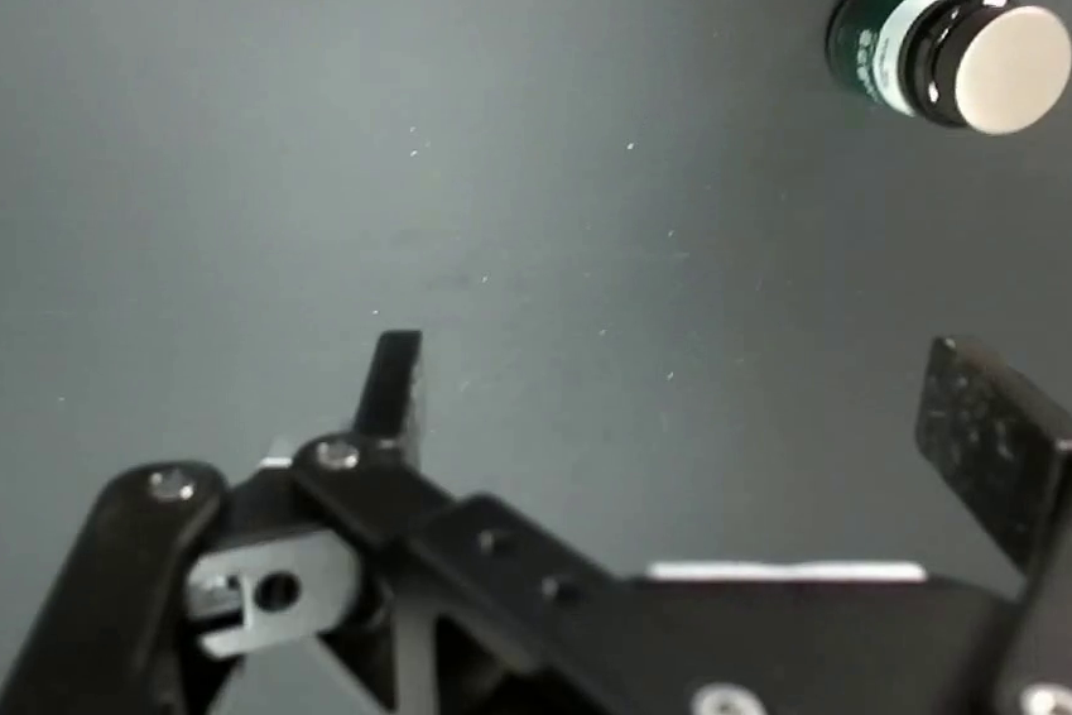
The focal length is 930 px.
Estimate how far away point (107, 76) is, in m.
0.47
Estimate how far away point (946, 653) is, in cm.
8.5
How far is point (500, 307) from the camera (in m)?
0.55
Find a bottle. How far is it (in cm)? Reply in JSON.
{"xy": [947, 49], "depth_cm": 41.9}
